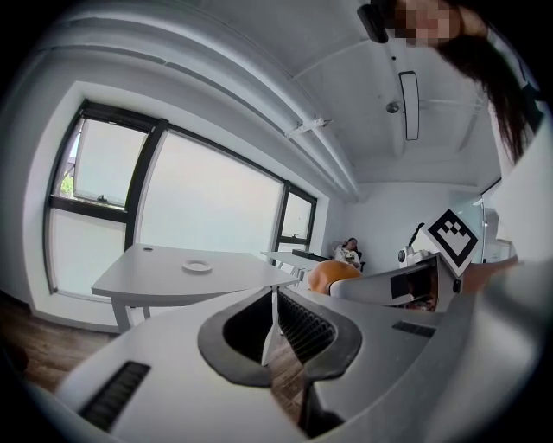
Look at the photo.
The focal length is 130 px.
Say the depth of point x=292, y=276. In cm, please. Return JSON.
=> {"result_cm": 74.6}
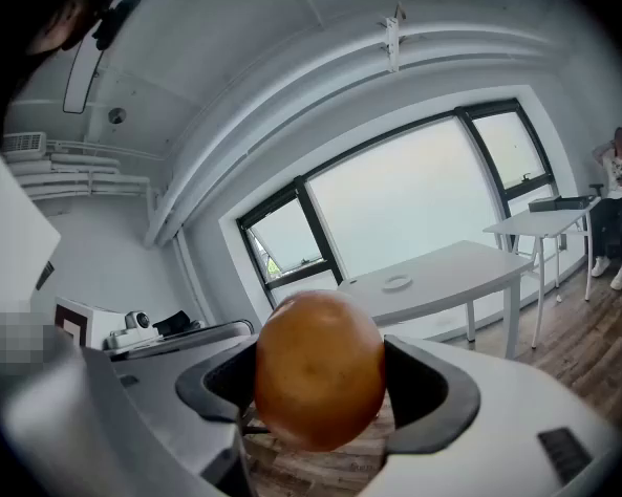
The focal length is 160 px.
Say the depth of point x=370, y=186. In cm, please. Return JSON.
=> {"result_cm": 129.4}
